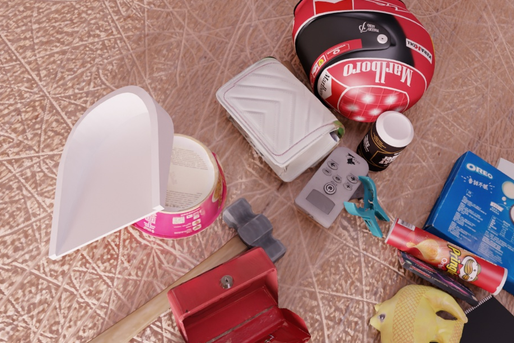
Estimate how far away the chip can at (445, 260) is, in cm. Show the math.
Edges: (389, 229), (504, 284)
Real size across the line of sight: about 22.9 cm
Size in pixels = sqrt((504 - 389)^2 + (284 - 229)^2) = 127 px
Focal length: about 510 px
Distance from the camera = focal length * real size / size in pixels = 510 * 22.9 / 127 = 92.0 cm
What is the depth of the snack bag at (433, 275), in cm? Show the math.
Edges: (398, 256), (476, 298)
Real size across the line of sight: about 15.7 cm
Size in pixels = sqrt((476 - 398)^2 + (298 - 256)^2) = 89 px
Distance from the camera = focal length * real size / size in pixels = 510 * 15.7 / 89 = 90.0 cm
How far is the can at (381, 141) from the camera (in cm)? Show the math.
Edges: (406, 117), (366, 161)
Real size across the line of sight: about 11.1 cm
Size in pixels = sqrt((406 - 366)^2 + (161 - 117)^2) = 59 px
Distance from the camera = focal length * real size / size in pixels = 510 * 11.1 / 59 = 95.9 cm
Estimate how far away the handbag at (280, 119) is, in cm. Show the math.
Edges: (241, 72), (319, 161)
Real size across the line of sight: about 21.0 cm
Size in pixels = sqrt((319 - 241)^2 + (161 - 72)^2) = 118 px
Distance from the camera = focal length * real size / size in pixels = 510 * 21.0 / 118 = 90.8 cm
